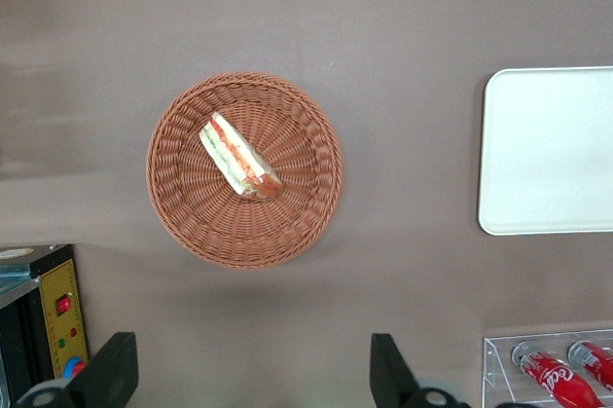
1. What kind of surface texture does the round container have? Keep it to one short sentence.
It has a brown woven wicker texture.
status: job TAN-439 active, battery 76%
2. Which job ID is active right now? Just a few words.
Job TAN-439
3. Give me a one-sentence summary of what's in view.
A wrapped sandwich sits in a round wicker basket on a grey surface, with a white tray, red soda bottles in a clear bin and a black and yellow appliance around it.
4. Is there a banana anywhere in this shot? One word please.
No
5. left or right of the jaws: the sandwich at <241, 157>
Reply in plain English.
Measured against the claw, the sandwich at <241, 157> lies left.
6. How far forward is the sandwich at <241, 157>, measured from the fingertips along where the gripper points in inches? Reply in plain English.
The axial distance from the jaws to the sandwich at <241, 157> is 15.4 inches.
